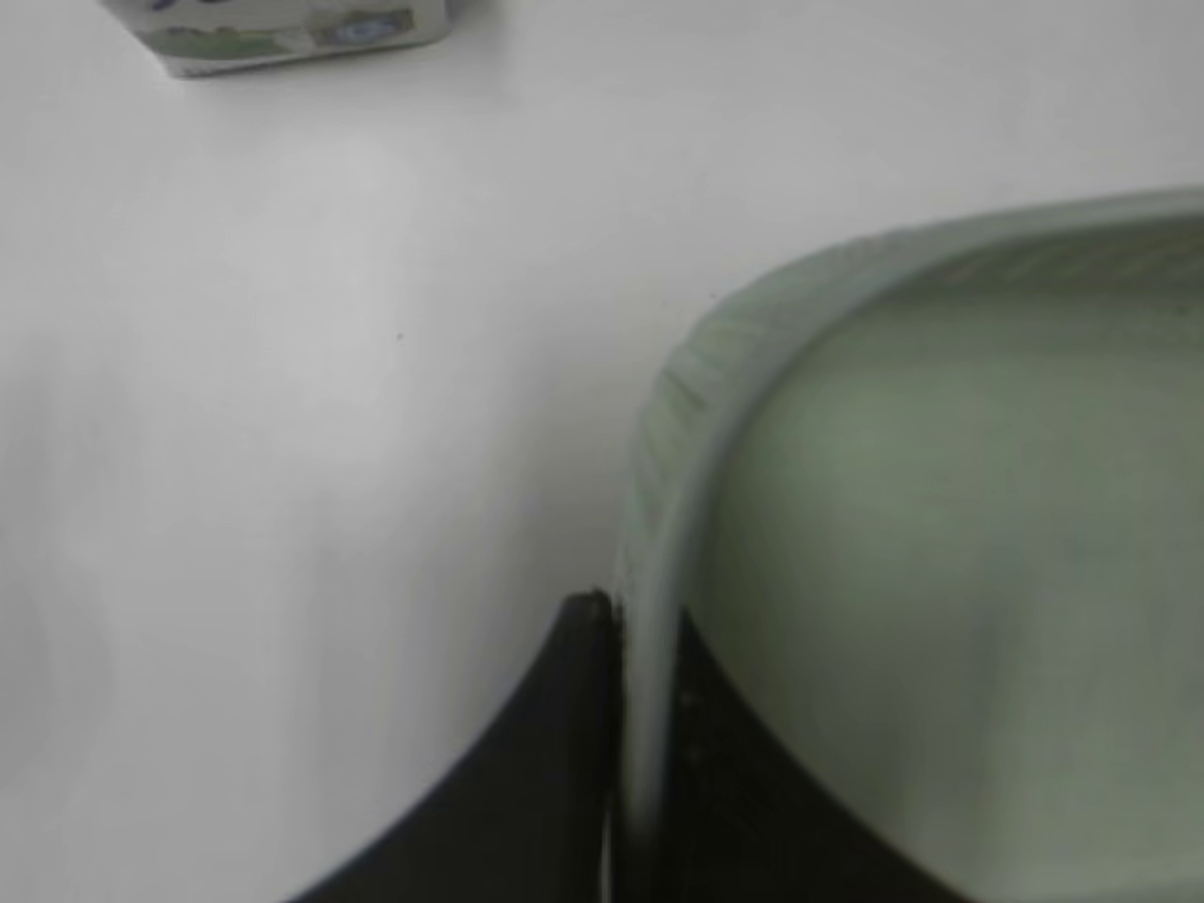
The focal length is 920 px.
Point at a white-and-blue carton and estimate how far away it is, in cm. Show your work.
Location: (285, 29)
Edge pixels: (136, 39), (439, 39)
Size in the image = 439 - 136 = 303 px
Actual size ≈ 6.2 cm
Distance from the camera = focal length · actual size / size in the image = 920 · 6.2 / 303 = 18.8 cm
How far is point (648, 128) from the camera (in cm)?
21.9
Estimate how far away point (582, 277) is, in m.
0.219
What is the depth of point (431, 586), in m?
0.219
